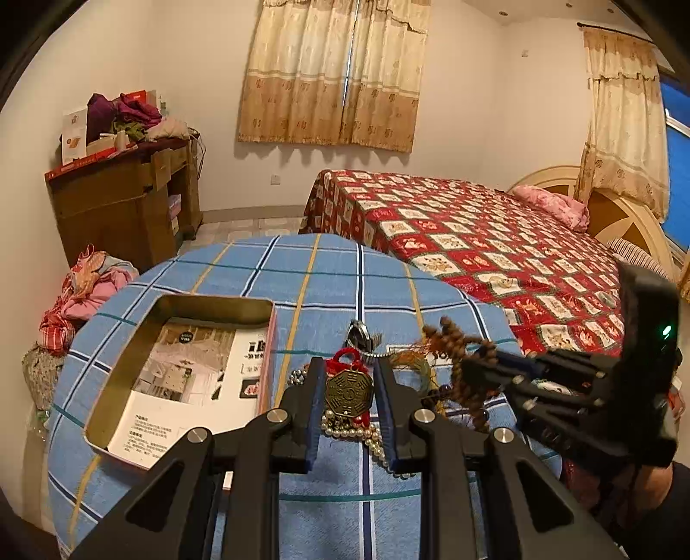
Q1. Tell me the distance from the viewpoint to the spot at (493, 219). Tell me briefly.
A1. 92 centimetres, roughly.

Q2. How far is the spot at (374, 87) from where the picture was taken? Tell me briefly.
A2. The depth is 164 centimetres.

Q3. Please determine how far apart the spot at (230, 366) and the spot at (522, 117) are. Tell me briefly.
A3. It comes to 286 centimetres.

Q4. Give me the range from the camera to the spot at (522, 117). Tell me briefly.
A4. Approximately 166 centimetres.

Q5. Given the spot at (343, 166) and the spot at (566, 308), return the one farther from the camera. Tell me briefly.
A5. The spot at (343, 166) is the farther one.

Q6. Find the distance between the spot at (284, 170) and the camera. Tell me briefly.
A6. The camera is 199 centimetres from the spot at (284, 170).

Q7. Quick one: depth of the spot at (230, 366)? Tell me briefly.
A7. It's 25 centimetres away.

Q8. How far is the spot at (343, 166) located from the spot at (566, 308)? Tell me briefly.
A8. It comes to 211 centimetres.

